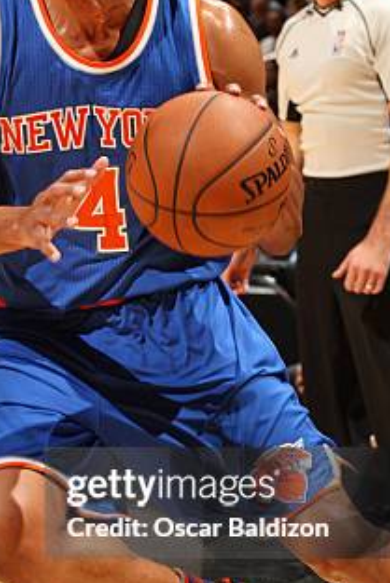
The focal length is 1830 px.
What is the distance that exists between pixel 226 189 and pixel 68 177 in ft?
1.21

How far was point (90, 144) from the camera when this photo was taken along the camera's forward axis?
3.50 m

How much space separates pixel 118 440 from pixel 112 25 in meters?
0.82

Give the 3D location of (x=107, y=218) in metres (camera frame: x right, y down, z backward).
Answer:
(-0.17, -0.14, -3.54)

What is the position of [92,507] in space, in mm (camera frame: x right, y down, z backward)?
(-189, 399, -3376)

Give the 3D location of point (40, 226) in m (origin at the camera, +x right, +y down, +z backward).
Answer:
(-0.26, -0.11, -3.08)

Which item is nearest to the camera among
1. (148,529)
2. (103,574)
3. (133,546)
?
(103,574)

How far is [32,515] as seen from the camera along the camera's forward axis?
3.21m

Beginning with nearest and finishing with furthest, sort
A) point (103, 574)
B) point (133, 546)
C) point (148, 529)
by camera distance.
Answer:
point (103, 574), point (148, 529), point (133, 546)

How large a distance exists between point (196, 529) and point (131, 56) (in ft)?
4.54

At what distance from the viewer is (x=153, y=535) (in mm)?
3960

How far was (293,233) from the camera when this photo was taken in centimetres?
358

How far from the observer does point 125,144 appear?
139 inches

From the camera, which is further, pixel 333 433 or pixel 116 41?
pixel 333 433

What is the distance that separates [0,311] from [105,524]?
1.58 ft

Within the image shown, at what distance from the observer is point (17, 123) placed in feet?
11.5

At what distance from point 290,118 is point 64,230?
1.99 metres

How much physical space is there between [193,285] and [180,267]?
45 mm

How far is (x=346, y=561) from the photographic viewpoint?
3.42 metres

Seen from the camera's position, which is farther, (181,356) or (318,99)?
(318,99)

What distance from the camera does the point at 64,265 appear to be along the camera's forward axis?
3.51 m

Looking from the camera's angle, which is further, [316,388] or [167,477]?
[316,388]

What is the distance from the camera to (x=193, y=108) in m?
3.35
